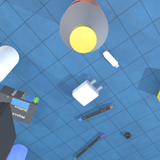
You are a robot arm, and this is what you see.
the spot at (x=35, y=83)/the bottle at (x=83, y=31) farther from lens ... the spot at (x=35, y=83)
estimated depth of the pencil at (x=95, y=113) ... 0.442 m
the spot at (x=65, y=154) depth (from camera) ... 0.528 m
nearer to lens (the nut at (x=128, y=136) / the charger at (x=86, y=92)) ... the charger
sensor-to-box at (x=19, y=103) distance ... 0.407 m
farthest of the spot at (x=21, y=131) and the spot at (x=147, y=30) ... the spot at (x=21, y=131)
